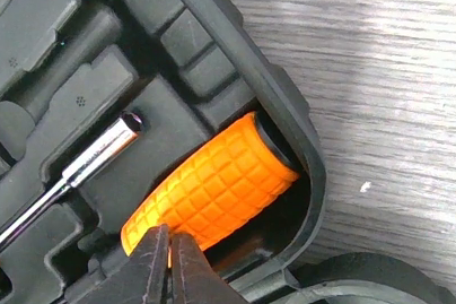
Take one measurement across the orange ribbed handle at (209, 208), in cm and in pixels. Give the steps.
Physical size ≈ 2.4 cm
Edges: (178, 168), (229, 234)
Size in pixels = √((229 - 178)² + (234 - 168)²) = 83 px
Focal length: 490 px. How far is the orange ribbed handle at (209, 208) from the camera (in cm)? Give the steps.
Depth = focal length × physical size / size in pixels = 490 × 2.4 / 83 = 14.2 cm
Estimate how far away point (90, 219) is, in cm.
17.8
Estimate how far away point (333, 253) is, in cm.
16.7
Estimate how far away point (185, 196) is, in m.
0.140
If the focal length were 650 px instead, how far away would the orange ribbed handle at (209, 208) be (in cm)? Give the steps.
Depth = focal length × physical size / size in pixels = 650 × 2.4 / 83 = 18.8 cm
